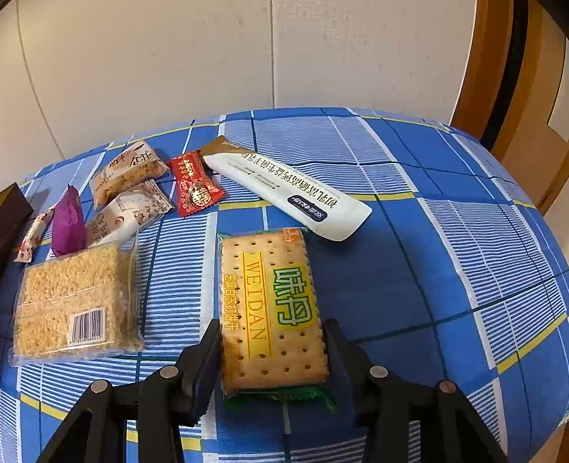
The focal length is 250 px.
the Weidan cracker pack at (270, 308)–the checked counter at (417, 260) distance (cm): 11
the Weidan cracker pack at (270, 308) or the checked counter at (417, 260) in front: Weidan cracker pack
distance from camera to the spot at pixel (282, 354) (cm): 10
camera proximity the spot at pixel (399, 201) vs the spot at pixel (197, 314): spot at pixel (197, 314)
closer: the spot at pixel (126, 151) or the spot at pixel (98, 232): spot at pixel (98, 232)
